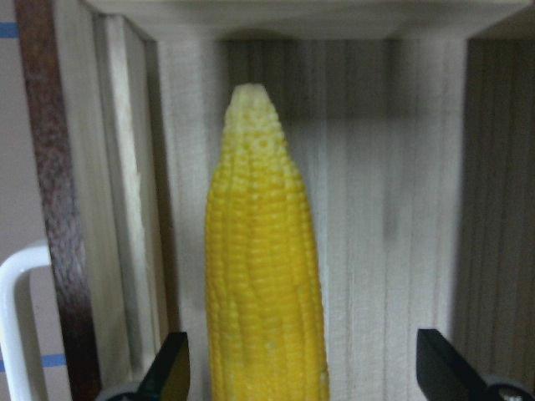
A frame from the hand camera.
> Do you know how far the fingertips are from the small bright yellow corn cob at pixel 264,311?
roughly 34 millimetres
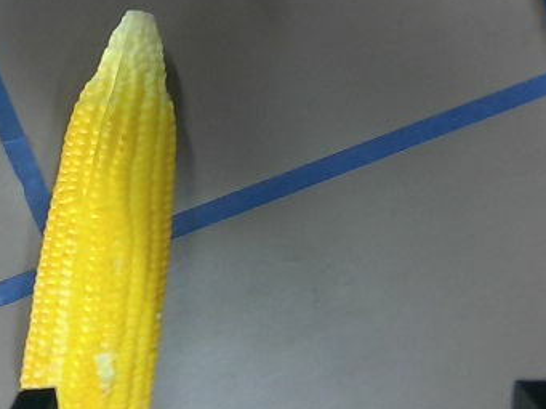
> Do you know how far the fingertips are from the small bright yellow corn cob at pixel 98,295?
roughly 113 millimetres
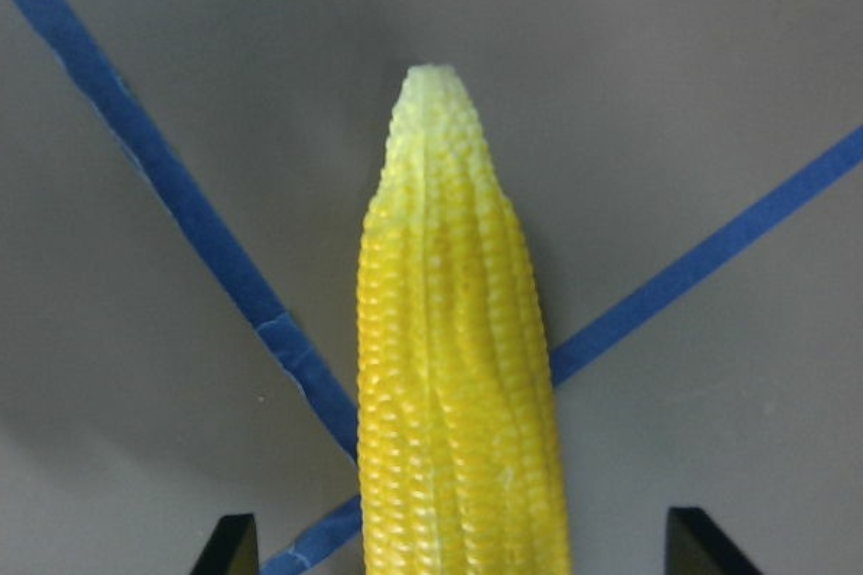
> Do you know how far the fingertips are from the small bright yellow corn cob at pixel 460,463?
roughly 16 millimetres
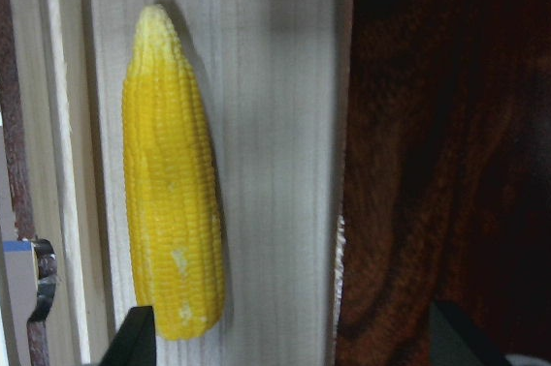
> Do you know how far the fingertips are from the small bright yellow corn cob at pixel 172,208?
roughly 95 millimetres
